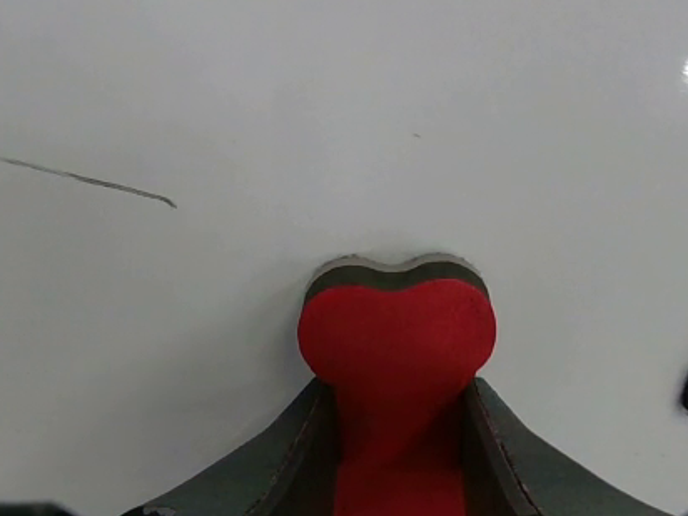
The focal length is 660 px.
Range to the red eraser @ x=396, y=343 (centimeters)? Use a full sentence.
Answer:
The red eraser @ x=396, y=343 is at a depth of 13 centimeters.
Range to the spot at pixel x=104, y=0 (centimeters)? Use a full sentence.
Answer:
The spot at pixel x=104, y=0 is at a depth of 13 centimeters.
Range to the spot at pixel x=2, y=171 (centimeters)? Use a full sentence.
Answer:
The spot at pixel x=2, y=171 is at a depth of 14 centimeters.
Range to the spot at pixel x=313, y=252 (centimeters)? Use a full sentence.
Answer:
The spot at pixel x=313, y=252 is at a depth of 14 centimeters.
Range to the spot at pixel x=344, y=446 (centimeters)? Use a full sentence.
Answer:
The spot at pixel x=344, y=446 is at a depth of 14 centimeters.
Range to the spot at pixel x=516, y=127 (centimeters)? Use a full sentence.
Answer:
The spot at pixel x=516, y=127 is at a depth of 13 centimeters.
